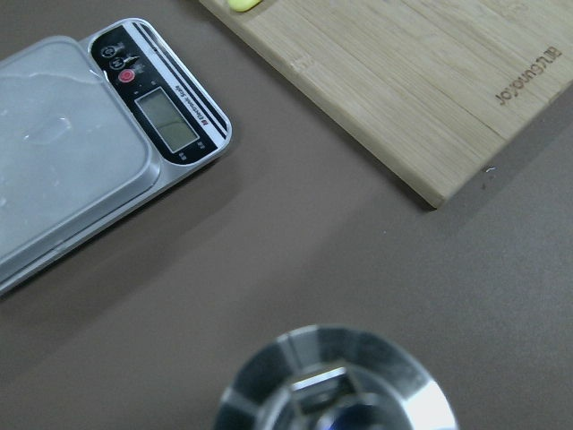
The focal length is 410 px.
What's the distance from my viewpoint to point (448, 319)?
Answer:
~24.9 cm
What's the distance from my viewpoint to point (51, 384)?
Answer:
~24.2 cm
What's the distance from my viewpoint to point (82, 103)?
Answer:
~27.4 cm
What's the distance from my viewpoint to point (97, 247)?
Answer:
~27.3 cm
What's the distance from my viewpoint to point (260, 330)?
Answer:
~25.0 cm
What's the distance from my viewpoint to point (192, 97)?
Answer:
~29.2 cm
